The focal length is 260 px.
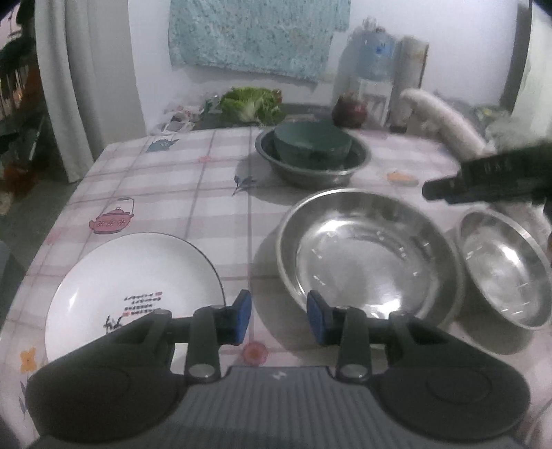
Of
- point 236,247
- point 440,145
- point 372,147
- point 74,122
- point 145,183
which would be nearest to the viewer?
point 236,247

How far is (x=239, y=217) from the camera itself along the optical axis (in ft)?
1.033

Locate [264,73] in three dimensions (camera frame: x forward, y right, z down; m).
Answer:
(1.752, -0.109, -1.280)

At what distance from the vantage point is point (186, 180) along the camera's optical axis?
0.372m

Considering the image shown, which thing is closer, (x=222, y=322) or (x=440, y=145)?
(x=222, y=322)

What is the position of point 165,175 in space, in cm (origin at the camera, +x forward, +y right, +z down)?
(38.2, -18.3, -9.7)

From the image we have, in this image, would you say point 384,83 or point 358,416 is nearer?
point 358,416

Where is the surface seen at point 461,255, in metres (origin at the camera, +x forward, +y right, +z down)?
(0.234, 0.205, 0.022)

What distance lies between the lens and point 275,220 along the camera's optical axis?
12.28 inches

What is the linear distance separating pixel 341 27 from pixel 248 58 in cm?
76.7

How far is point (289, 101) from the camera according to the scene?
192.8cm

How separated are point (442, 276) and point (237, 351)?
219 millimetres

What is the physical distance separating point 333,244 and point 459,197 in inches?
6.01

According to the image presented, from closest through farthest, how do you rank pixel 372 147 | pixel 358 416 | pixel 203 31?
pixel 358 416 < pixel 372 147 < pixel 203 31

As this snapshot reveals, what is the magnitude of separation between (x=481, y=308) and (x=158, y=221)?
41.1cm

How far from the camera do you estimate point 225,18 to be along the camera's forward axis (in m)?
1.384

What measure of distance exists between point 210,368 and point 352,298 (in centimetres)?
19.8

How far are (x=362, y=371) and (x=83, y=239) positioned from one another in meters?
0.365

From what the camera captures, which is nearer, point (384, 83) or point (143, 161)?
point (143, 161)

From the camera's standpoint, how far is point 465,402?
3.8cm

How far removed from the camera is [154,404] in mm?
44

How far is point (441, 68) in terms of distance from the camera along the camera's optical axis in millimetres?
1490

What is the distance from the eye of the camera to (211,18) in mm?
1370
